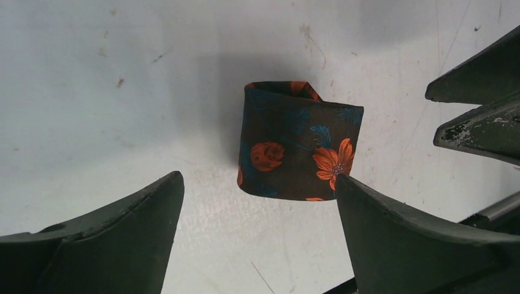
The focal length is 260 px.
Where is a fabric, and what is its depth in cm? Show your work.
Position in the image: (300, 128)
Edges: (241, 135), (355, 145)
Apparent span = √((355 - 241)² + (145 - 135)²) = 114 px
Real span ≈ 8.1 cm
Distance from the camera = focal length · real span / apparent span = 260 · 8.1 / 114 = 18.5 cm
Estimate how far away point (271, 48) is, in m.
0.216
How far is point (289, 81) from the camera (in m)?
0.225
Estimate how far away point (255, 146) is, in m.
0.174
